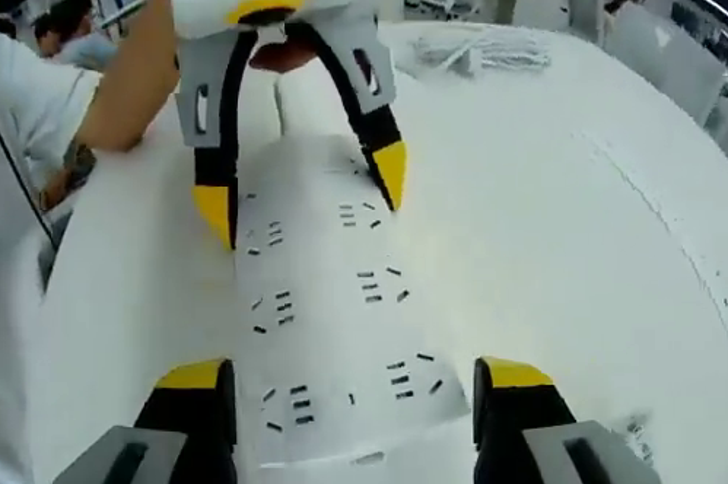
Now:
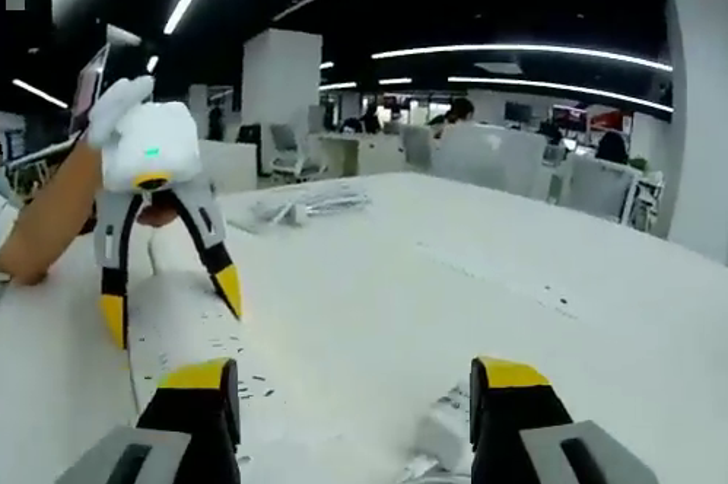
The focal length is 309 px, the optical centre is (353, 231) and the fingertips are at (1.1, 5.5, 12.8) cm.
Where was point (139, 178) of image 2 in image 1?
[239, 10]
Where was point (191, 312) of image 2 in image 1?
[329, 202]
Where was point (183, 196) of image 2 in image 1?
[325, 31]
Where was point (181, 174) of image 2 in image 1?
out of view
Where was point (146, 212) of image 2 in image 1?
[265, 52]
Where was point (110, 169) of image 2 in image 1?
[180, 5]
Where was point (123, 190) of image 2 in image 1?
[210, 33]
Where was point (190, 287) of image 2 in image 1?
[332, 163]
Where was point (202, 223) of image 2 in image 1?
[357, 73]
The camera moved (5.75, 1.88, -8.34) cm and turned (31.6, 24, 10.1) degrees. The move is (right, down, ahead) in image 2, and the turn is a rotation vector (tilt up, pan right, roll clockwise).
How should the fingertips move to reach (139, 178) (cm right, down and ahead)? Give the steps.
Same point in image 1: (239, 10)
Lens distortion: too large to triangulate
Estimated depth ≈ 17.0 cm
Right of the camera ≈ -14.5 cm
Down from the camera ≈ -3.6 cm
From the fingertips = (right, down, depth) - fingertips = (-14.5, -3.6, 17.0) - (1.1, 5.5, 12.8) = (-15.6, -9.1, 4.2) cm
Between the fingers? no
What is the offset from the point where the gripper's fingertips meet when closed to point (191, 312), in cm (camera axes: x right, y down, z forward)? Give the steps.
Same point in image 1: (329, 202)
Lens distortion: too large to triangulate
Estimated depth ≈ 21.6 cm
Right of the camera ≈ -12.9 cm
Down from the camera ≈ 6.5 cm
From the fingertips = (right, down, depth) - fingertips = (-12.9, 6.5, 21.6) - (1.1, 5.5, 12.8) = (-14.0, 1.0, 8.8) cm
Between the fingers? no
